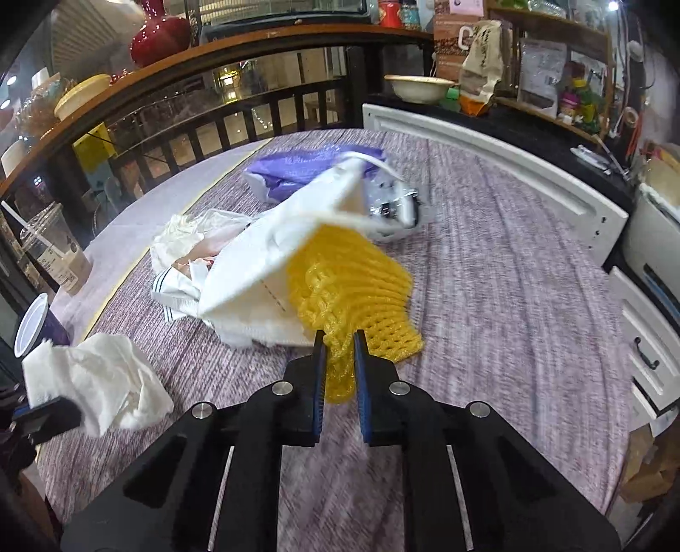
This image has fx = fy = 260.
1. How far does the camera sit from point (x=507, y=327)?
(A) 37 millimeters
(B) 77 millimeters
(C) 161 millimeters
C
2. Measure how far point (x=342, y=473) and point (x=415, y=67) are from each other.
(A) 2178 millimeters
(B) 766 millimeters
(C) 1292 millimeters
C
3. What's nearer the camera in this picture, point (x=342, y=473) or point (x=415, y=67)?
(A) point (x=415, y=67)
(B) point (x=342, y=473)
B
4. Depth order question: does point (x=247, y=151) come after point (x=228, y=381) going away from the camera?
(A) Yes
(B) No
A
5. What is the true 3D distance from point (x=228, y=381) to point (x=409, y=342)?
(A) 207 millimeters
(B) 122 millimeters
B
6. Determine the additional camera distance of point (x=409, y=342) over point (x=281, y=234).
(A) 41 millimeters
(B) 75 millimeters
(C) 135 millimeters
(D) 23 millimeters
A
